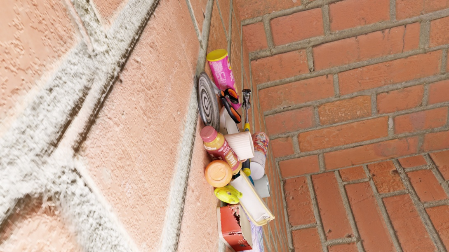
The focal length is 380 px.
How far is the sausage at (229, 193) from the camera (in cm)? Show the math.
Edges: (228, 183), (229, 204)
Actual size across the line of sight ≈ 6.1 cm
Apparent size = √((229 - 228)² + (204 - 183)²) = 21 px
Distance from the camera = focal length · actual size / apparent size = 380 · 6.1 / 21 = 110.4 cm
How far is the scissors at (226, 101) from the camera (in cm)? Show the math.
Edges: (211, 81), (237, 123)
Actual size across the line of sight ≈ 15.7 cm
Apparent size = √((237 - 211)² + (123 - 81)²) = 49 px
Distance from the camera = focal length · actual size / apparent size = 380 · 15.7 / 49 = 121.8 cm
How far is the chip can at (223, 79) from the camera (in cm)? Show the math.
Edges: (219, 48), (236, 110)
Actual size across the line of sight ≈ 21.7 cm
Apparent size = √((236 - 219)² + (110 - 48)²) = 64 px
Distance from the camera = focal length · actual size / apparent size = 380 · 21.7 / 64 = 128.8 cm
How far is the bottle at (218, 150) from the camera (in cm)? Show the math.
Edges: (204, 127), (236, 174)
Actual size across the line of sight ≈ 15.1 cm
Apparent size = √((236 - 204)² + (174 - 127)²) = 57 px
Distance from the camera = focal length · actual size / apparent size = 380 · 15.1 / 57 = 100.7 cm
